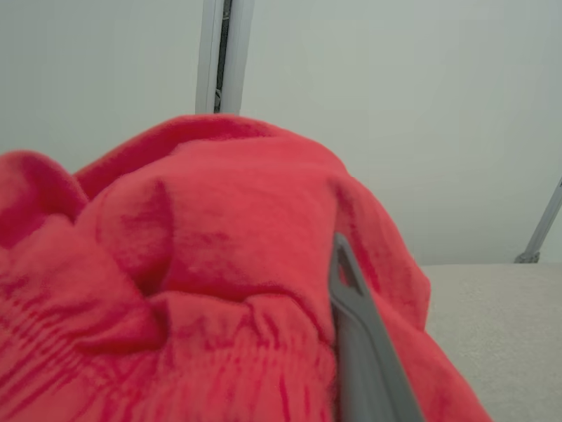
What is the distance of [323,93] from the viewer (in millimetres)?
675

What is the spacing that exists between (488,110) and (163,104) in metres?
0.746

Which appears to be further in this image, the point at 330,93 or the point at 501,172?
the point at 501,172

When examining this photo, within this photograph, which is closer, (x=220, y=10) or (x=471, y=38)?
(x=220, y=10)

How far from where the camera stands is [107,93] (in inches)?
22.73

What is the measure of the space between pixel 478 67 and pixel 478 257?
0.598 metres

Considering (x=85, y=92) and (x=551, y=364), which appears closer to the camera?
(x=551, y=364)

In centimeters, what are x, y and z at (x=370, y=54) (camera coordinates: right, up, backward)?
(17.6, 30.9, -66.8)

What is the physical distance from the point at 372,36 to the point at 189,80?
1.159ft

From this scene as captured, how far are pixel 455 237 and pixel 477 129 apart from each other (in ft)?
1.057

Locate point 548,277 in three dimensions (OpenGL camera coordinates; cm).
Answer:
(49.2, -12.2, -56.8)

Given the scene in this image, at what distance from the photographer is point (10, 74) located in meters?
0.530

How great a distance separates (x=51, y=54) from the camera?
1.756 ft

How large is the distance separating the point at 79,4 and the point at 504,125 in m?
0.930

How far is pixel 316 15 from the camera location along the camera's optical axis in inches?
24.10

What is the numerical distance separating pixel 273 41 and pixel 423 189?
50.9cm

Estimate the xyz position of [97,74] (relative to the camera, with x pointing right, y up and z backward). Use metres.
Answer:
(-0.280, 0.210, -0.562)

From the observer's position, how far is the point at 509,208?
0.989m

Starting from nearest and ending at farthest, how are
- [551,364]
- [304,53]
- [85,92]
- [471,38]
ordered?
[551,364] → [85,92] → [304,53] → [471,38]

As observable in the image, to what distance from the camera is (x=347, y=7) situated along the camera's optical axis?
24.44 inches

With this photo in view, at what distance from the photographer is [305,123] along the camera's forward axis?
0.691m

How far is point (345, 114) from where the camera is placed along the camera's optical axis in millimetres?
706

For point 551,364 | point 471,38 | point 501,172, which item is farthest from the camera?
point 501,172
